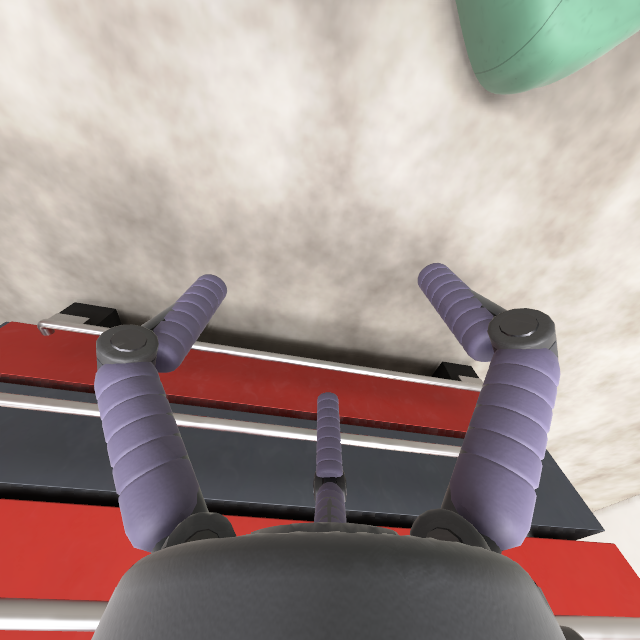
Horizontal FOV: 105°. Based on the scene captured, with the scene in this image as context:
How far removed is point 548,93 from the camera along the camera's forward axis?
1.780 feet

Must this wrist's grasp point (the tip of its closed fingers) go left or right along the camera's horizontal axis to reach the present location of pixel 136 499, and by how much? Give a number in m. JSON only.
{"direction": "left", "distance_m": 0.038}

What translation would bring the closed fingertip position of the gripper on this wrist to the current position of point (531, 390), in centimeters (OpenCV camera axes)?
(4.5, 1.1, -7.5)

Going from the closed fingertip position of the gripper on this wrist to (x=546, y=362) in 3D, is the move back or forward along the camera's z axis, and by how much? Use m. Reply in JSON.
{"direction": "back", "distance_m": 0.073}

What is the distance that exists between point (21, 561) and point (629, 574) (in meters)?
1.061

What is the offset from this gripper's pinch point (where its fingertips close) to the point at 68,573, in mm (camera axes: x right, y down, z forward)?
(-358, 354, 216)

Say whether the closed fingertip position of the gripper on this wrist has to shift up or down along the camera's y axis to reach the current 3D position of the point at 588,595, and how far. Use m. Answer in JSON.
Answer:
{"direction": "down", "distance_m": 0.499}

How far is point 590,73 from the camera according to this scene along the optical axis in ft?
1.717

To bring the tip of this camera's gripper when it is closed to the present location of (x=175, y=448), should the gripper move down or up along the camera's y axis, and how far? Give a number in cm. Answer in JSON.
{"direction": "down", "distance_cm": 2.5}

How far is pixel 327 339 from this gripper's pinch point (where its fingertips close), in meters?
0.854

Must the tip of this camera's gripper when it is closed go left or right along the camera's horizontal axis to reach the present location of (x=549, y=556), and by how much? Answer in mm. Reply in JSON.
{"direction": "right", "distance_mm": 452}

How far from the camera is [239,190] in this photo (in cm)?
66.2

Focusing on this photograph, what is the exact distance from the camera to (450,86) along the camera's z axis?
537 mm

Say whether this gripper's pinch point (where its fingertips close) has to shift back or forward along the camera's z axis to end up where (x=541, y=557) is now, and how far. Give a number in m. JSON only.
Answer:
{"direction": "forward", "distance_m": 0.349}

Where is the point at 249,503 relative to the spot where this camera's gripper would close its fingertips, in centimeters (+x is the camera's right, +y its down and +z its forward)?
(-13.3, 33.6, 32.4)

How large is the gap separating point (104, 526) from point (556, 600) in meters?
0.781

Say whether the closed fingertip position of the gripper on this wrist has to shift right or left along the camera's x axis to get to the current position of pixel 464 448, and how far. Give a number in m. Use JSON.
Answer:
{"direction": "right", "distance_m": 0.031}

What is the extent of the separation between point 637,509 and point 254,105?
11.718 feet

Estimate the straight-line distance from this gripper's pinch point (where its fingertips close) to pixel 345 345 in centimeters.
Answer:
88.1

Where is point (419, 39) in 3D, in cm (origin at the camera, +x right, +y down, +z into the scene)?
(20.2, -56.9, 49.6)
